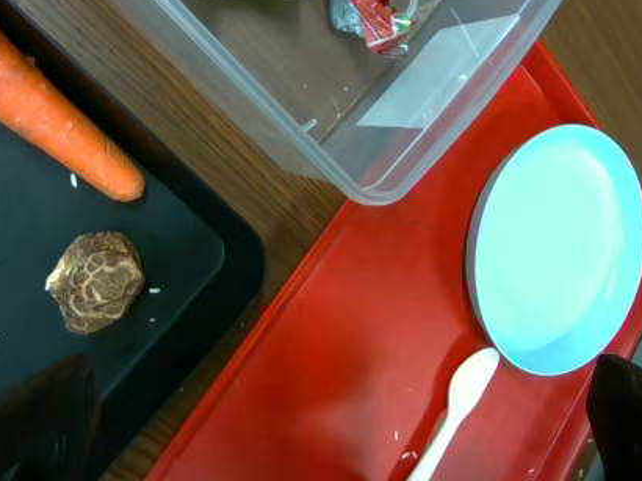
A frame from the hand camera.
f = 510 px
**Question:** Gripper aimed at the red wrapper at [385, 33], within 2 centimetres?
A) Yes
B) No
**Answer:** B

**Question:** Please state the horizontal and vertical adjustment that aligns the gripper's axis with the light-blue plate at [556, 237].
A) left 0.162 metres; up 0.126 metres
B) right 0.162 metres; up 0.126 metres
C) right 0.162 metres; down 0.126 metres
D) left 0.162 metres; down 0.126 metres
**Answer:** C

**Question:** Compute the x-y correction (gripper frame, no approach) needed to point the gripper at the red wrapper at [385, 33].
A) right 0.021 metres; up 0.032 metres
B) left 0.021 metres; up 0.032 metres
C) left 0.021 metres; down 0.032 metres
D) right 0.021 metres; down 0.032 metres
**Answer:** A

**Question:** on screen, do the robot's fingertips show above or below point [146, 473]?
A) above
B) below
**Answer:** A

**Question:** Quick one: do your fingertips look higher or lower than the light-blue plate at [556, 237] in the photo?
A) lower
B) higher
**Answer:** A

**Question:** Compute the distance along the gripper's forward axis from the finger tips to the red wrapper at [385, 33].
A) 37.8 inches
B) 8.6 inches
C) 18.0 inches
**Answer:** B

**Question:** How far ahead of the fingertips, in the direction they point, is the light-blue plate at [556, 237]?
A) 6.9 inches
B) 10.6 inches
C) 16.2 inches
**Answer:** B

